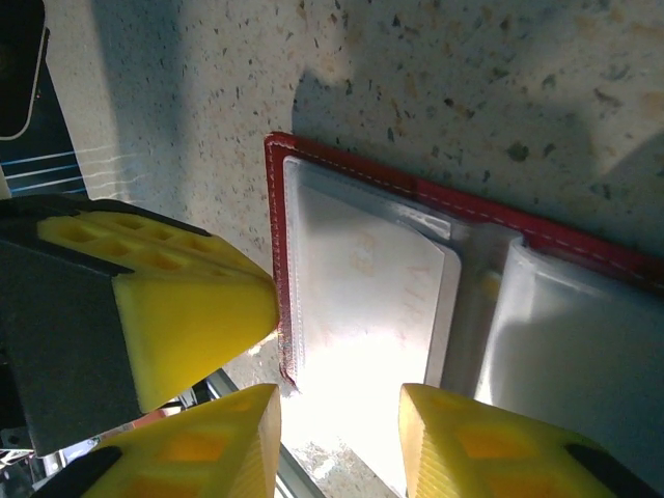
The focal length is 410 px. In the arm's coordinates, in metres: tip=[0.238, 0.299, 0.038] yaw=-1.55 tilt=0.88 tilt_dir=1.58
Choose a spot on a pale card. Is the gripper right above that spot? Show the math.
Pale card: pixel (363, 300)
Spot straight below the gripper: (399, 365)
Gap right in the picture: about -0.013 m
Gap up in the picture: about 0.014 m
Picture right, in the arm's axes = (cos(yaw), sin(yaw)) = (cos(-1.55), sin(-1.55)) = (0.021, -1.000)
Picture up, in the arm's axes = (-sin(yaw), cos(yaw)) = (1.000, 0.021)
Move = gap right * picture right + gap up * picture up = -0.013 * (0.021, -1.000) + 0.014 * (1.000, 0.021) = (0.014, 0.013) m
New position = tip + move = (0.238, 0.299) + (0.014, 0.013) = (0.252, 0.312) m
Distance to move = sqrt(0.014^2 + 0.013^2) = 0.019 m
Lined up (within 0.02 m)? 0.019 < 0.02, so yes
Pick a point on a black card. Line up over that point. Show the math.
Black card: pixel (16, 61)
Spot straight below the gripper: (399, 365)
Gap right in the picture: about -0.101 m
Gap up in the picture: about 0.072 m
Picture right, in the arm's axes = (cos(yaw), sin(yaw)) = (cos(-1.55), sin(-1.55)) = (0.021, -1.000)
Picture up, in the arm's axes = (-sin(yaw), cos(yaw)) = (1.000, 0.021)
Move = gap right * picture right + gap up * picture up = -0.101 * (0.021, -1.000) + 0.072 * (1.000, 0.021) = (0.070, 0.103) m
New position = tip + move = (0.238, 0.299) + (0.070, 0.103) = (0.308, 0.402) m
Distance to move = sqrt(0.070^2 + 0.103^2) = 0.125 m
Lined up already (within 0.02 m)? 0.125 >= 0.02, so no
